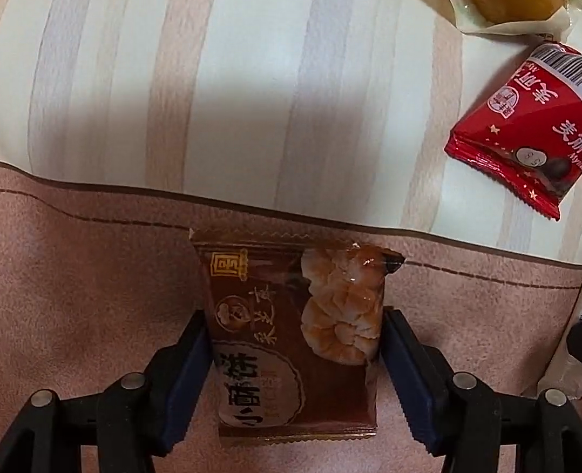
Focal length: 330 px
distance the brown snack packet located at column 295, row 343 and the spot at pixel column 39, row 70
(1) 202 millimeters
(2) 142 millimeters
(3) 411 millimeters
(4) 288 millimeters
2
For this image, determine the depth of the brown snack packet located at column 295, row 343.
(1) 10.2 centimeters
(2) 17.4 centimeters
1
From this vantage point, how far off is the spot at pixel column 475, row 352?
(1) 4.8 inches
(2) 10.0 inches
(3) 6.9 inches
1
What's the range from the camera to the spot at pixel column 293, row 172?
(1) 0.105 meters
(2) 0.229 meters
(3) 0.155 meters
1
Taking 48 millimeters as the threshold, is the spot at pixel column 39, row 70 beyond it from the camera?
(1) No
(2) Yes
2
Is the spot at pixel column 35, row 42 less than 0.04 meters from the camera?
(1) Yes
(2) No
2
